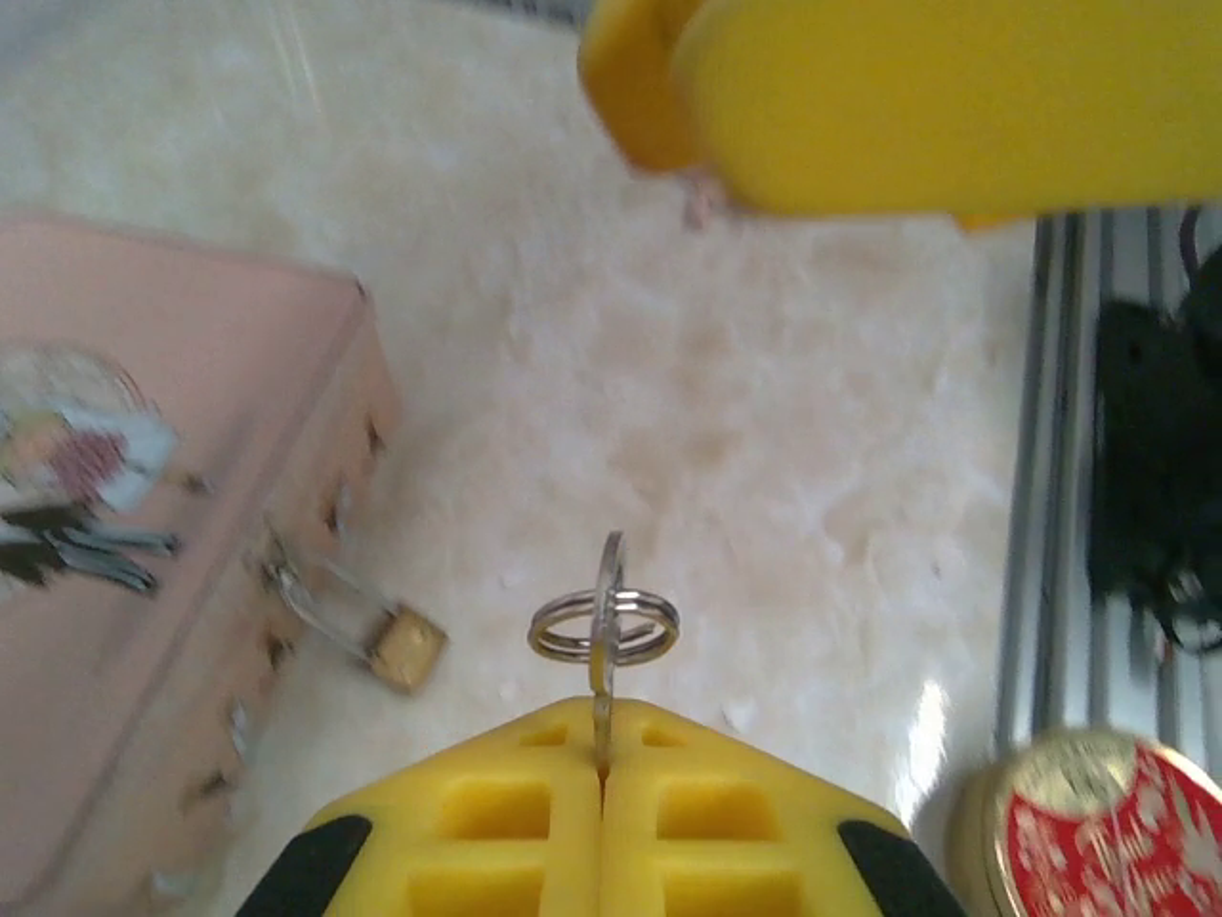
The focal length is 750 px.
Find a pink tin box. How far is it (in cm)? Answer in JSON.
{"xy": [201, 405], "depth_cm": 28.0}
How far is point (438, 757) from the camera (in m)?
0.075
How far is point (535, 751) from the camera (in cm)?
7.6
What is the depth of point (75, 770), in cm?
21.2
